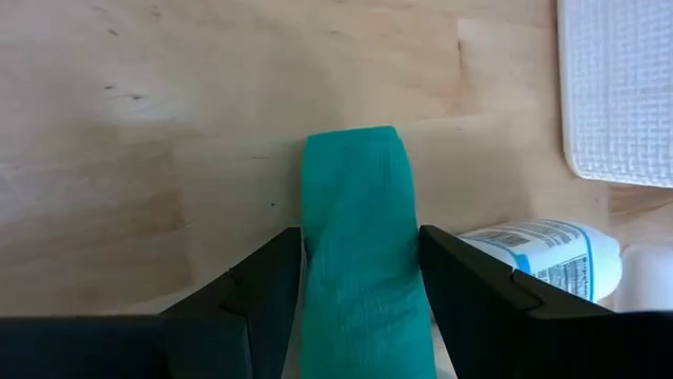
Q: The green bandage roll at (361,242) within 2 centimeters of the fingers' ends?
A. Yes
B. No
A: A
